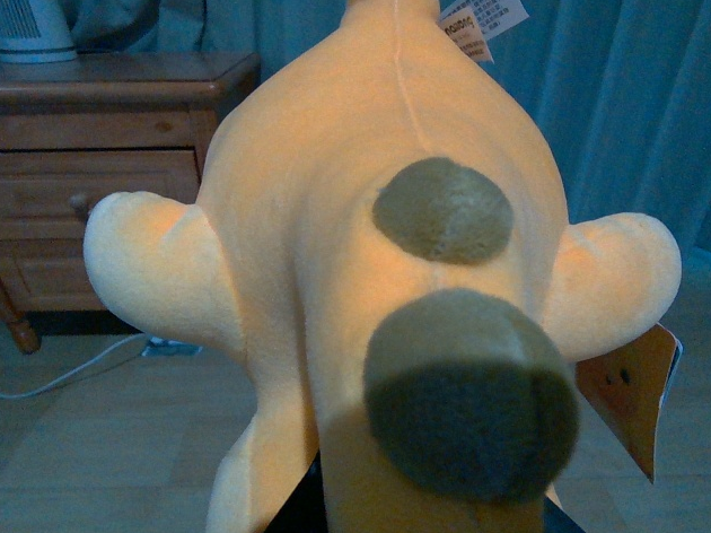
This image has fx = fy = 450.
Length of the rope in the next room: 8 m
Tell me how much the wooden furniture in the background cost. I can't tell from the photo what the wooden furniture cost.
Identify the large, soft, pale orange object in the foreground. It is a plush toy.
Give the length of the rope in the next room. The rope in the next room is 8 m long.
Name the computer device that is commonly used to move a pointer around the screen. A mouse is commonly used to move the pointer around the screen.
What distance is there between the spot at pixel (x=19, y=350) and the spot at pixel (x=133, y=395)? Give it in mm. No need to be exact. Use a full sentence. The segment joining the spot at pixel (x=19, y=350) and the spot at pixel (x=133, y=395) has a length of 297 mm.
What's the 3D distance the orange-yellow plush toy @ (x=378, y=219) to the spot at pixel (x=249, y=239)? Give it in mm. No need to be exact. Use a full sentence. The Euclidean distance from the orange-yellow plush toy @ (x=378, y=219) to the spot at pixel (x=249, y=239) measures 47 mm.
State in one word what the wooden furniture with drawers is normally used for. Storage
